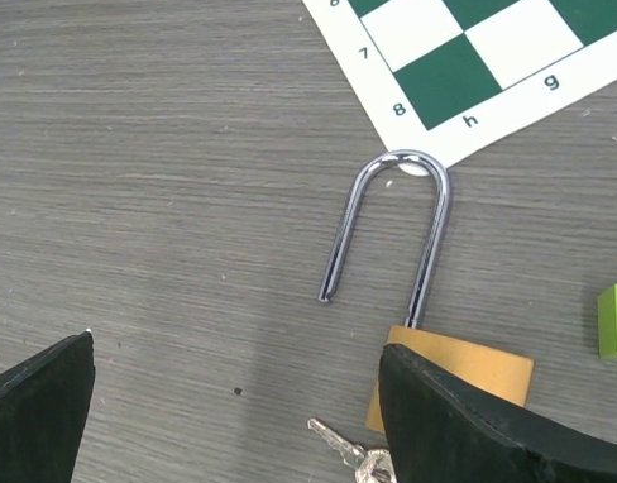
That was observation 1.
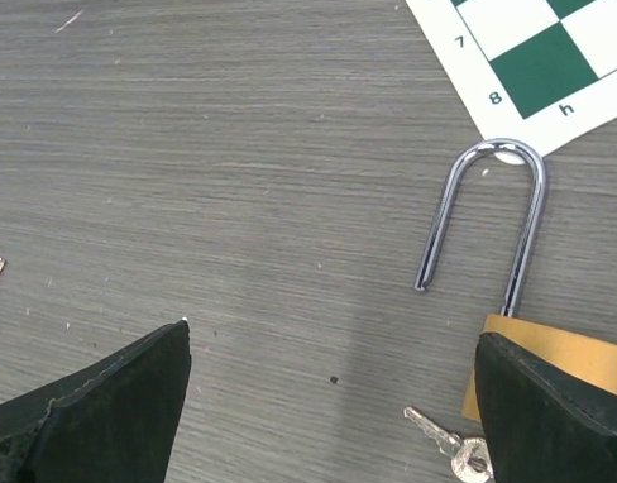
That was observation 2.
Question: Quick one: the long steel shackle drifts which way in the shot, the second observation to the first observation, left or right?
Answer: Left

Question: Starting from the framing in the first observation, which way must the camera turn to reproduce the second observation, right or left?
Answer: Left

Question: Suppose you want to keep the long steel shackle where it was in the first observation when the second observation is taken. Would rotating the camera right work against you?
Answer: No

